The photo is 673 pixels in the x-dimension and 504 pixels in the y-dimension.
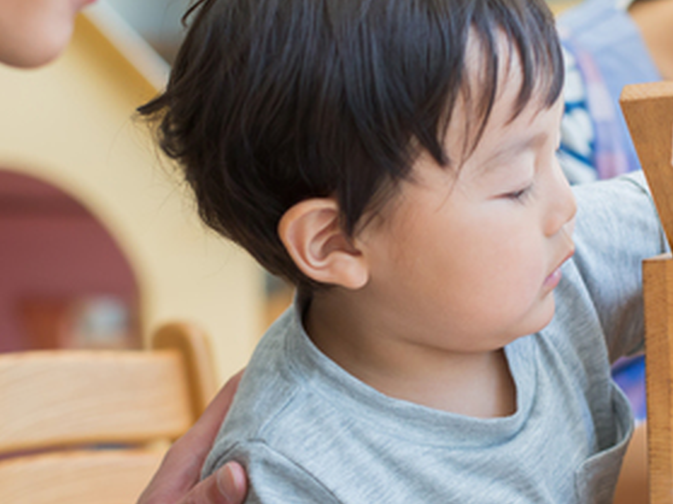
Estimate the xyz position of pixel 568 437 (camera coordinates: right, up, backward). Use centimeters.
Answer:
(14, -11, -80)

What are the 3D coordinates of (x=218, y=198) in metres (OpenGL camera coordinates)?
(-0.07, 0.03, -0.79)

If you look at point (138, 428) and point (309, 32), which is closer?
point (309, 32)

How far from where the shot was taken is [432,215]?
0.74m

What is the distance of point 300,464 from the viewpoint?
70 cm

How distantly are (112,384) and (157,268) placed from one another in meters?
0.57

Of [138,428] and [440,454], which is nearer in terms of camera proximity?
[440,454]

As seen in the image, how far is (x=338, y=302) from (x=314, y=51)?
0.16 meters

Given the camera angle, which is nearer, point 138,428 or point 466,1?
point 466,1

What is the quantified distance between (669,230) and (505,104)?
0.11 m

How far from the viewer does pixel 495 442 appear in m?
0.76

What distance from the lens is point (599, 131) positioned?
3.87 feet

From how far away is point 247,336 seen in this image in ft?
5.70

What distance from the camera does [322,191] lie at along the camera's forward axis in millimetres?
750

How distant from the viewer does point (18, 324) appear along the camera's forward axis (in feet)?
8.26

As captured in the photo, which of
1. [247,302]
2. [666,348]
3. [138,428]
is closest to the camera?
[666,348]

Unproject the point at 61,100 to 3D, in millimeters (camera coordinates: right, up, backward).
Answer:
(-319, 179, -1646)

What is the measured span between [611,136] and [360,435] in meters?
0.55

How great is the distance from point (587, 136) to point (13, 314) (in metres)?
1.58

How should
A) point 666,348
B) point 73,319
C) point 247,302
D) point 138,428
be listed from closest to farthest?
point 666,348, point 138,428, point 247,302, point 73,319

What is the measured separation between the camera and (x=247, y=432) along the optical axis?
2.36 feet

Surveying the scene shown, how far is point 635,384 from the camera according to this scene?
116 cm

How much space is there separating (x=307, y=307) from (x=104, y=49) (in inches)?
34.7
